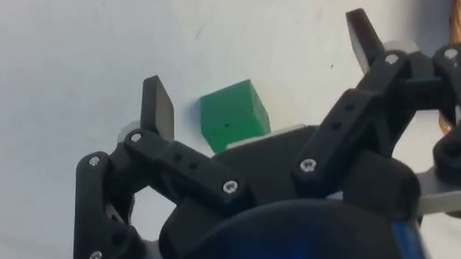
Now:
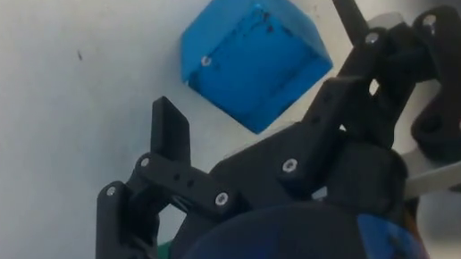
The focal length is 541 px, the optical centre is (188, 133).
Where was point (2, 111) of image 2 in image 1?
out of view
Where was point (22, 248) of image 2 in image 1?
[108, 89]
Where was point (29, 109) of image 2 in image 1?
out of view
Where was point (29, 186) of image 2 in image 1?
[121, 38]
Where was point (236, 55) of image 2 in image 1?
out of view
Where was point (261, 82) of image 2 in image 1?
out of view
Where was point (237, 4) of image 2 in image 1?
out of view
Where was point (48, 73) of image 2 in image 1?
out of view
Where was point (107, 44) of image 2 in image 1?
out of view
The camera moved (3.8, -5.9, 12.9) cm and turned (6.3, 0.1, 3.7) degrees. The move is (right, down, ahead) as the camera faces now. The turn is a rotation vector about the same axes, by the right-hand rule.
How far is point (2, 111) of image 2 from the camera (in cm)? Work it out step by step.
Same point in image 1: out of view, so can't triangulate
Estimated depth ~ 31.1 cm
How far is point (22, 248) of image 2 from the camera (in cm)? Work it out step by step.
Same point in image 1: (108, 89)
Lens distortion: small
Without the rotation = (108, 89) rotated by (-6.3, -0.1, -3.7) degrees = (106, 154)
Disparity in y = 154 - 248 = -94 px
Pixels from centre = 154 - 133 = 21 px
Depth = (focal length * move down - pixels from centre * move ahead) / disparity = (541 * (-5.9) - 21 * 12.9) / (-94) = (-3191.9 - 270.9) / (-94) = -3462.8 / (-94) = 36.8 cm
